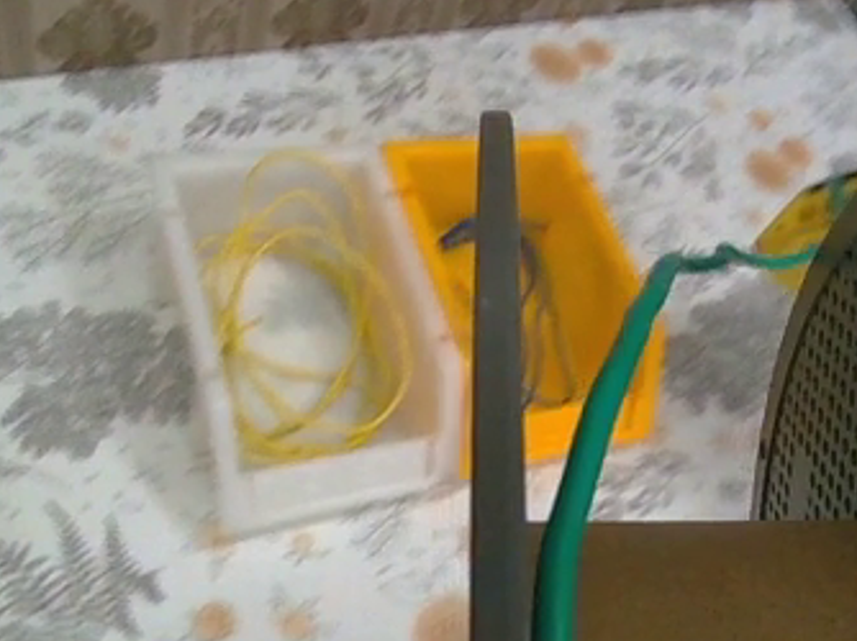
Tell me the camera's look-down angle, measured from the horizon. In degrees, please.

54 degrees

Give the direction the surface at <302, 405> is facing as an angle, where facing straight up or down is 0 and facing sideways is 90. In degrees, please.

6 degrees

